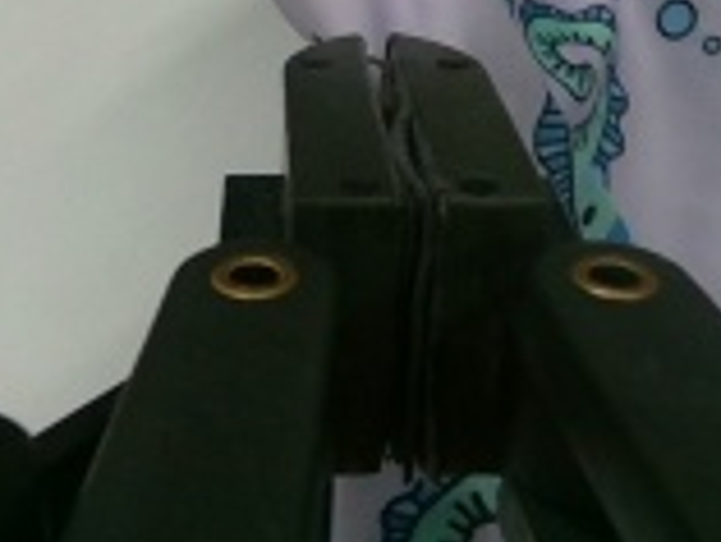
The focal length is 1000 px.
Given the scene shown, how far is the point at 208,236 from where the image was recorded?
176 mm

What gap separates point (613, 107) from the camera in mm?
153

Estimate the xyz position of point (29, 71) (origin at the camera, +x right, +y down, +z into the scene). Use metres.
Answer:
(-0.068, -0.041, 0.199)

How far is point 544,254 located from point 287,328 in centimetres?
2.3

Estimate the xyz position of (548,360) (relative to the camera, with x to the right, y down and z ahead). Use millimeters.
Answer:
(13, 6, 73)

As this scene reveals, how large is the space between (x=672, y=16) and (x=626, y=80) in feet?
0.04

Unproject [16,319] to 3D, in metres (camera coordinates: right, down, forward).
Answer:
(-0.060, 0.008, 0.172)

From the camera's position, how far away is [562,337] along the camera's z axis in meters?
0.07

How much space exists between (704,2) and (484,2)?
49mm

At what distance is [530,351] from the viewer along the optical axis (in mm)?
77

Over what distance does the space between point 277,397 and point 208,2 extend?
155mm

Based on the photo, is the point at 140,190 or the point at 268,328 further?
the point at 140,190

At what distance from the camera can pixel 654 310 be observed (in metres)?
0.07

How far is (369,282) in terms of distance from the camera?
0.09 m

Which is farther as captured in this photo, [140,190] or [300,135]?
[140,190]

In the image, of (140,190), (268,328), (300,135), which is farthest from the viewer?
(140,190)

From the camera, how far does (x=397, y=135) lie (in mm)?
96

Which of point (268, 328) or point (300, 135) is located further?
point (300, 135)

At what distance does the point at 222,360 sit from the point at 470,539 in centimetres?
4.8

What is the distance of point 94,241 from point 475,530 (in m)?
0.10

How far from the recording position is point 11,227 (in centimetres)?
18.1

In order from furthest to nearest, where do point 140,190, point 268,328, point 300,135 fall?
point 140,190, point 300,135, point 268,328

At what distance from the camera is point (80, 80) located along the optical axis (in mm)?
197
